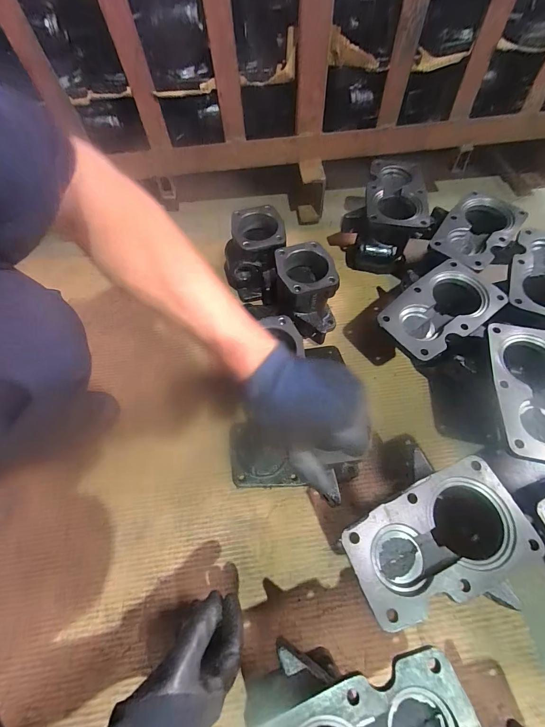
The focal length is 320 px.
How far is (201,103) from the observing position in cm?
57.6

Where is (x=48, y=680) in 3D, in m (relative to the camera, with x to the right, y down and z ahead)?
(-0.266, 0.376, 0.381)

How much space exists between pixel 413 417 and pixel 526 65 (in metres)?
0.63

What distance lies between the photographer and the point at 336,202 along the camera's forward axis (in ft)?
2.56

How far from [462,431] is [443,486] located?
0.22 metres

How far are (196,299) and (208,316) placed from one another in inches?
0.71

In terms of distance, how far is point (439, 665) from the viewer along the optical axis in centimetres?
28.3

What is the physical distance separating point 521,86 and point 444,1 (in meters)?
0.22

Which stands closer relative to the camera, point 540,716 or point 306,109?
point 540,716

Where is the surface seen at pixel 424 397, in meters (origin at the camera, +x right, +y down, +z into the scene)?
(0.256, 0.057, 0.540)

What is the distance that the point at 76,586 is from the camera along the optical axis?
0.42 meters

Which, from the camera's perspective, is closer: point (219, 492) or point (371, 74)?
point (219, 492)

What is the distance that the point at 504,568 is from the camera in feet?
1.03

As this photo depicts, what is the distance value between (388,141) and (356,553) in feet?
2.37

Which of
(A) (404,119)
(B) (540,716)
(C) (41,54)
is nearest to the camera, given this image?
(B) (540,716)

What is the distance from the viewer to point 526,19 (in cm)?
55.3

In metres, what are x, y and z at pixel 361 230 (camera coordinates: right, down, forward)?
(0.172, -0.257, 0.622)

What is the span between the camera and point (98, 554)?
1.432 ft

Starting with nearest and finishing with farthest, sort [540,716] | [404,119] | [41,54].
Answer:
[540,716]
[41,54]
[404,119]

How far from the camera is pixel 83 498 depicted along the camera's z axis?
0.46 metres

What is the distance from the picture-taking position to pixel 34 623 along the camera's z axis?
402 millimetres

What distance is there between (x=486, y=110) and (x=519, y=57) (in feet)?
0.29
